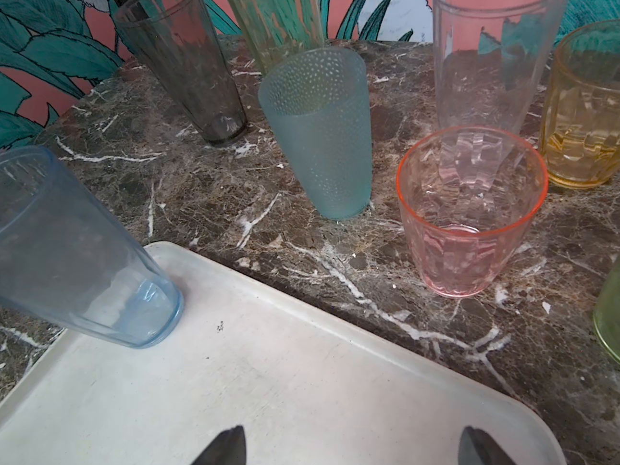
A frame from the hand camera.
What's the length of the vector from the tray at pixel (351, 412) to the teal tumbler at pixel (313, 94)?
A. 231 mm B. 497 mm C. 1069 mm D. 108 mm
A. 231 mm
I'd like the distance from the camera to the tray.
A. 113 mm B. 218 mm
B. 218 mm
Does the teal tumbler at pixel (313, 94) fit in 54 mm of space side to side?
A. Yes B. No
B. No
